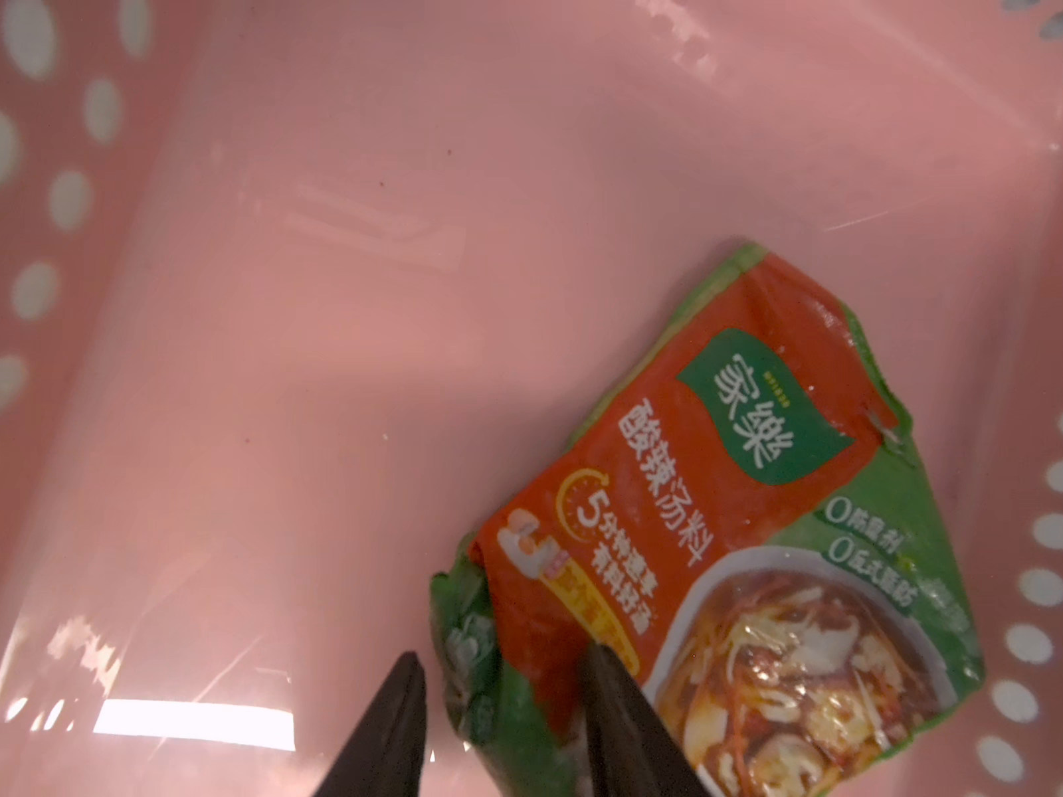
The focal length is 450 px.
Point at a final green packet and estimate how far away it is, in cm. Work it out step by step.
Pixel: (747, 497)
Edges: (480, 754), (913, 430)
Apparent size = √((913 − 480)² + (754 − 430)²) = 541 px
True size ≈ 12.7 cm
Distance from the camera = focal length × true size ÷ apparent size = 450 × 12.7 ÷ 541 = 10.6 cm
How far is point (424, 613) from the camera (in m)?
0.10
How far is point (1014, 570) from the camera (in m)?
0.13
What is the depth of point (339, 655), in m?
0.10
